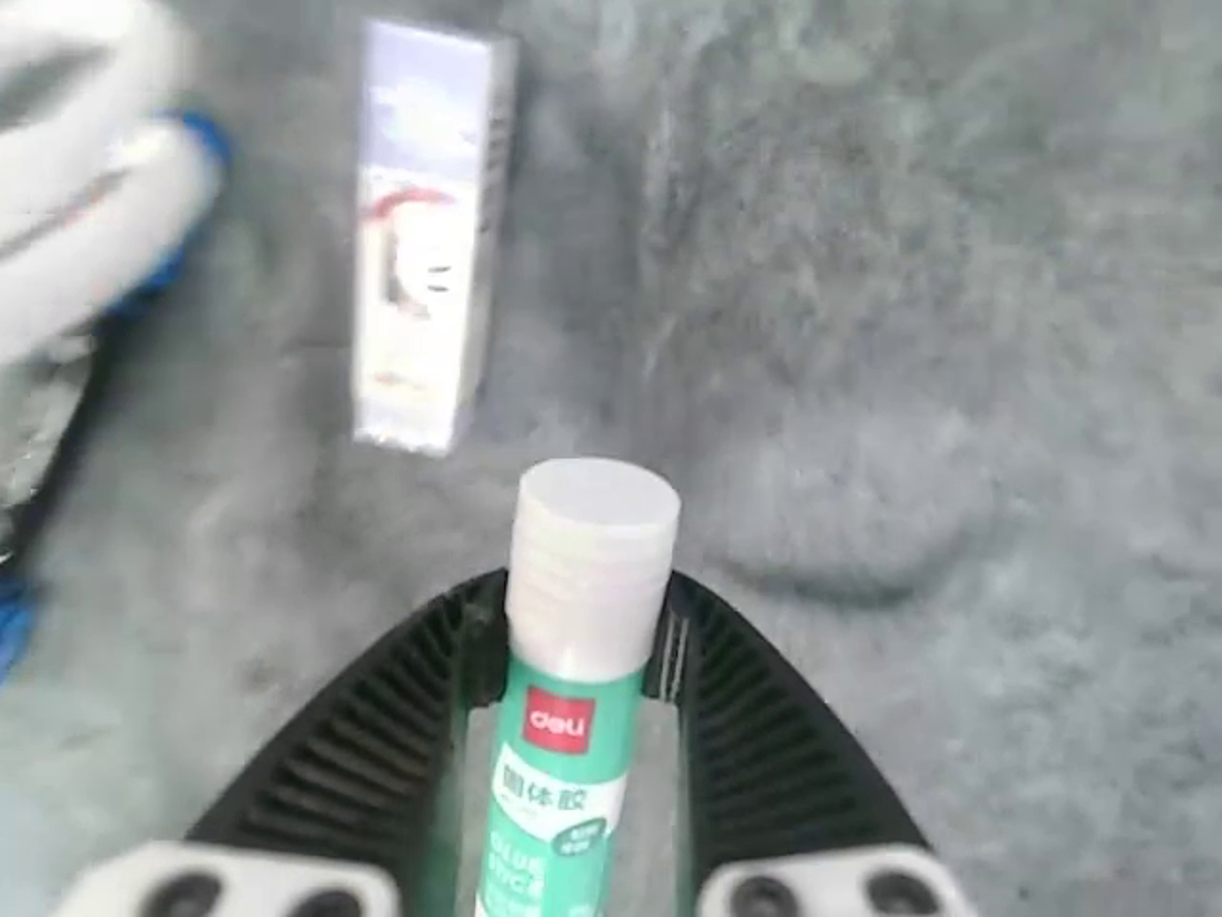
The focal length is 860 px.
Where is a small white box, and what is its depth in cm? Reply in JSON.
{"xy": [430, 218], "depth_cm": 12.3}
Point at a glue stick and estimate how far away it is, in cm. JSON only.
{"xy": [577, 747], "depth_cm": 11.9}
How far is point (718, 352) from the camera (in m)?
0.14
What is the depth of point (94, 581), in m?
0.17
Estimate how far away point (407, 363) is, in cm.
13.5
